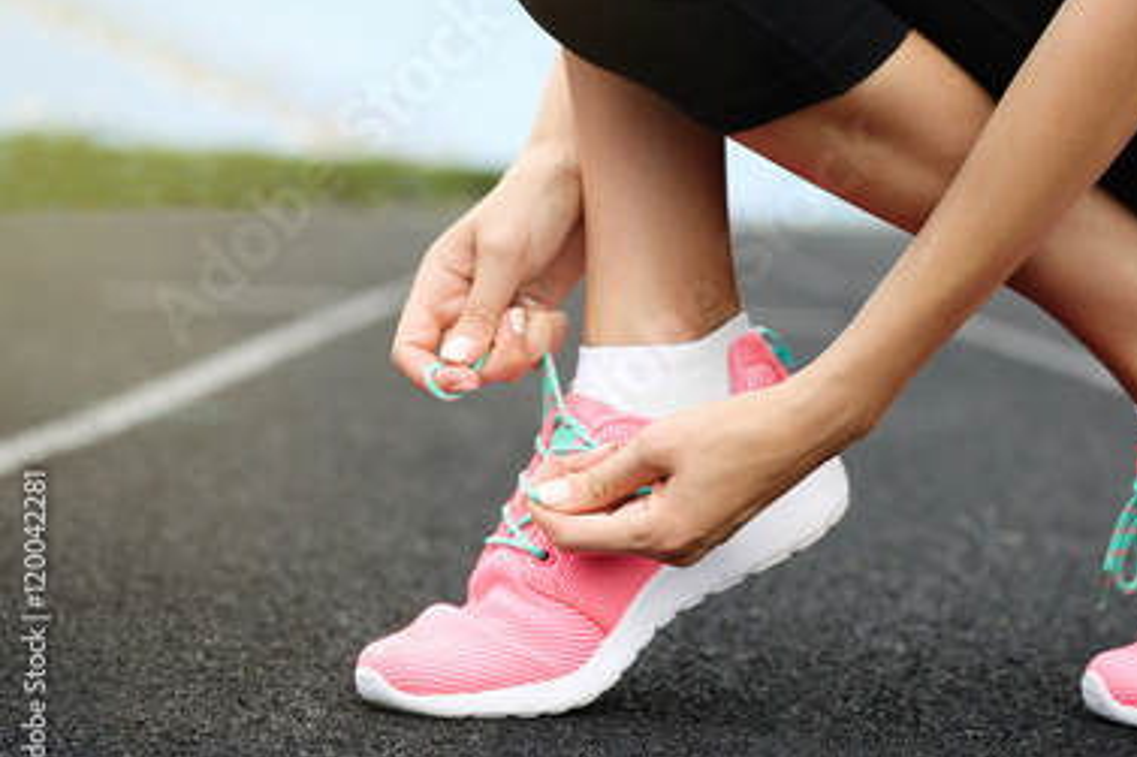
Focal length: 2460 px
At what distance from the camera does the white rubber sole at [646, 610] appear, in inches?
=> 45
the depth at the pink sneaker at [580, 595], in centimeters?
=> 113
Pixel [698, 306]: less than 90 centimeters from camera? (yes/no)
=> No.
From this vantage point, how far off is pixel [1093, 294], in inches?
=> 44
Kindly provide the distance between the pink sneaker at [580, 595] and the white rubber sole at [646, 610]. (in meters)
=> 0.03
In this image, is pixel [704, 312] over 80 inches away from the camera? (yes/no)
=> No.
